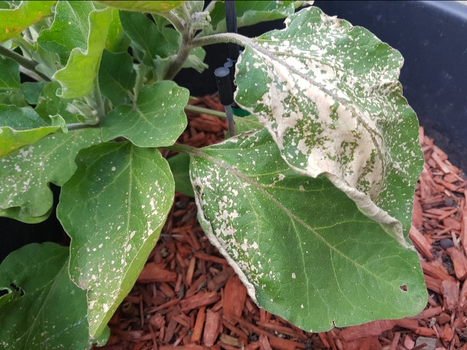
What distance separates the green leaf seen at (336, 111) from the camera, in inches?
Roughly 15.1 inches from the viewpoint.

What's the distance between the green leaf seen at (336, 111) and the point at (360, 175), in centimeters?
I get 4.6 centimeters.

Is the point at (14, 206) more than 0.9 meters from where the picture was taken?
no

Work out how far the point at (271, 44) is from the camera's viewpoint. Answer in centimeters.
I'd say 41.4 centimeters.

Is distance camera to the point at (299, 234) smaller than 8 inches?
no

